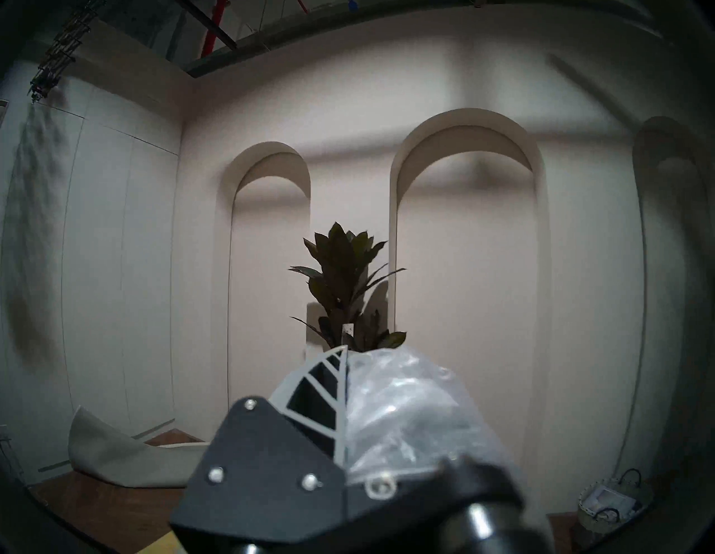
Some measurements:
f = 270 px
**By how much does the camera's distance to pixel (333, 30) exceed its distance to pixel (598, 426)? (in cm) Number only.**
56

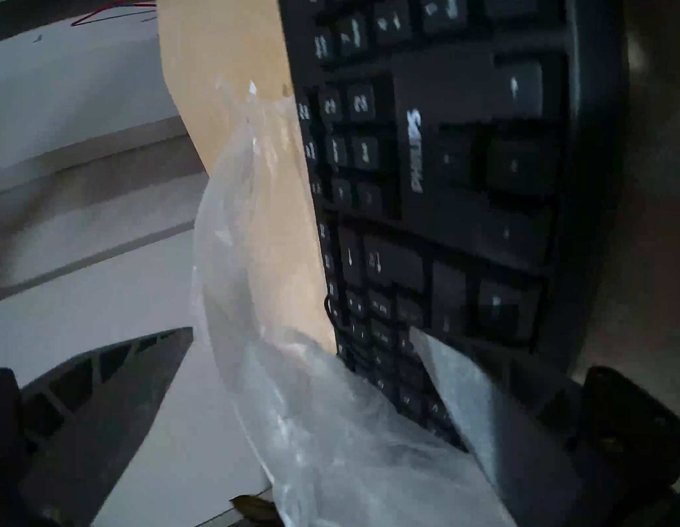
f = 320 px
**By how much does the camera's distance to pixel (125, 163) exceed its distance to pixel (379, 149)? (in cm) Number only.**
164

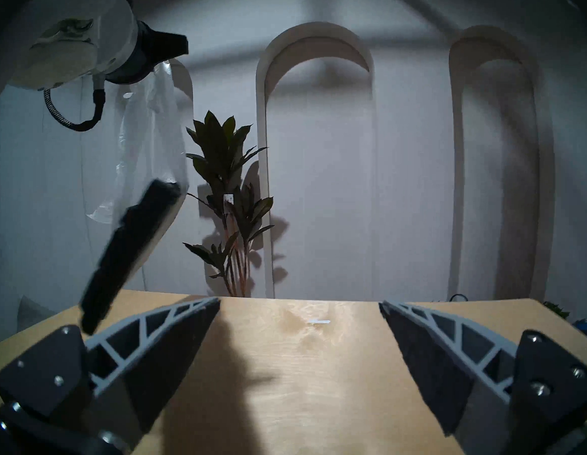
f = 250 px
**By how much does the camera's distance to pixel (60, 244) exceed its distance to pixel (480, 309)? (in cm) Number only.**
126

